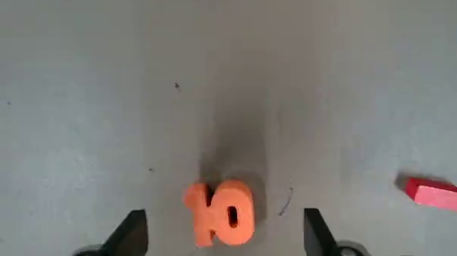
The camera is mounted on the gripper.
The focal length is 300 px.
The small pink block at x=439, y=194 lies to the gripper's right.
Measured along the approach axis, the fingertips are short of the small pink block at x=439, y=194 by 1.4 cm.
